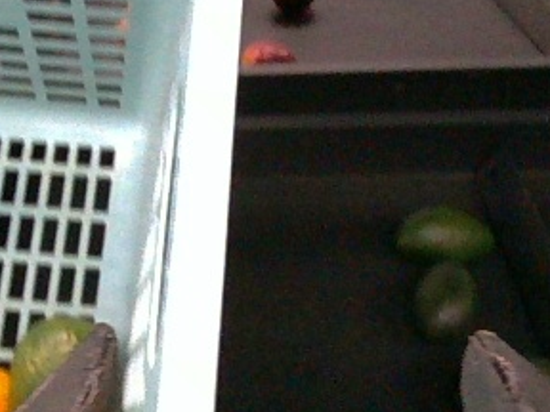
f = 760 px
Looking at this photo, what's the depth of point (73, 164)? A rough figure will do.
Roughly 44 cm.
Looking at this photo, what's the depth of point (480, 370)? A rough figure will do.
Roughly 10 cm.
Looking at this photo, what's the depth of point (100, 411)? A rough figure will do.
Roughly 9 cm.
Looking at this photo, what's the depth of point (65, 323)? A rough figure will do.
Roughly 37 cm.
Looking at this photo, what's the depth of point (396, 315)? A rough figure will do.
Roughly 71 cm.
Looking at this photo, what's the depth of point (52, 174)? A rough figure will do.
Roughly 44 cm.
What's the camera's distance to point (77, 44)? A rough figure will do.
Roughly 38 cm.
